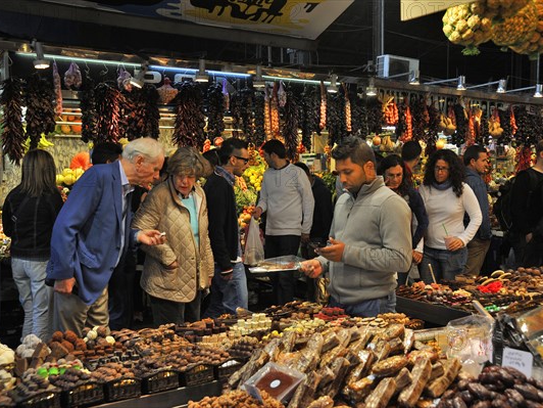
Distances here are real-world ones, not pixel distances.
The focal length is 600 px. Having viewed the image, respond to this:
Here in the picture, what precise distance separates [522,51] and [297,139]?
4108 millimetres

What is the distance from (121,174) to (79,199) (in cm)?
34

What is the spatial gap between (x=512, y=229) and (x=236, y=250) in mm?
3615

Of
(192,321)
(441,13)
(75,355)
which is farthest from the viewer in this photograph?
(441,13)

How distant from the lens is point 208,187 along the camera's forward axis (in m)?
5.52

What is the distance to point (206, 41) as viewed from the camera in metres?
15.7

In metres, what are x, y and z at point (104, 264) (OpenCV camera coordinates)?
(-1.12, 0.40, 4.02)

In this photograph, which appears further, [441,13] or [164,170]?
[441,13]

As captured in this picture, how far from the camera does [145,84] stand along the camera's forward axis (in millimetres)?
7038

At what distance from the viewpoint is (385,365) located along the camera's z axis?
2.54m

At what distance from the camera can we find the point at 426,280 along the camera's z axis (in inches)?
247

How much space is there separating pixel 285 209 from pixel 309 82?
2476mm

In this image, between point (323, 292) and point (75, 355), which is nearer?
point (75, 355)

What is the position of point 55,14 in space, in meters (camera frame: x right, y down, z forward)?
(-2.05, -1.80, 5.68)

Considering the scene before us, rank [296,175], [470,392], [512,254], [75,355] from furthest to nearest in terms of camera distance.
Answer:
1. [512,254]
2. [296,175]
3. [75,355]
4. [470,392]

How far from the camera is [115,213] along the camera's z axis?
13.1 feet

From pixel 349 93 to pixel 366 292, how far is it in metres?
5.71

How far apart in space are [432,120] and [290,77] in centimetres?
264

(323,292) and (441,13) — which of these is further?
(441,13)

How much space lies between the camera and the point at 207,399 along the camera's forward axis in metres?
2.52

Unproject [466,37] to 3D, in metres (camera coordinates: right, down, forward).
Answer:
(1.33, -1.13, 4.10)

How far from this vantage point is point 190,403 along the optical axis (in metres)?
2.53

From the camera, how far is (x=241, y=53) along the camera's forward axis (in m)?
17.3
